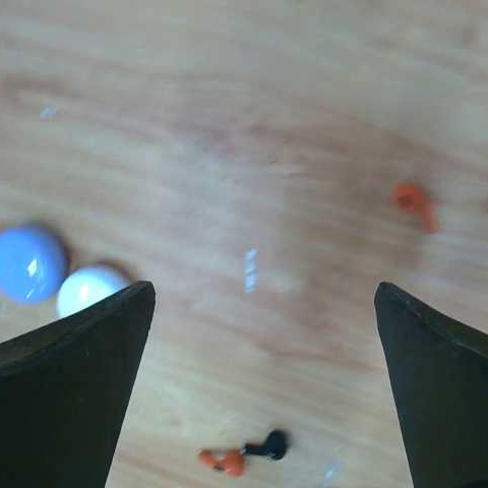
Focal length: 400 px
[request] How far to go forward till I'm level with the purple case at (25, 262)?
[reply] 65mm
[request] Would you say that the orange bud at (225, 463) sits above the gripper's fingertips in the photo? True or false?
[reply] false
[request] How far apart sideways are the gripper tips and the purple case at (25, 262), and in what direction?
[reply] left 151mm
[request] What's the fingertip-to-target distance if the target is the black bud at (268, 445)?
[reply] 153mm
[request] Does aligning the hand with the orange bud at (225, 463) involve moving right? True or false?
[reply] false
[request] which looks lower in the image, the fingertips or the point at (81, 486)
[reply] the point at (81, 486)
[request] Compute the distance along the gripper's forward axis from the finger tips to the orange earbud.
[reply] 69mm
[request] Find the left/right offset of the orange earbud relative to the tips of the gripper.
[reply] right 78mm
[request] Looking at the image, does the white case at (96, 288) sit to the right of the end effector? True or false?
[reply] false
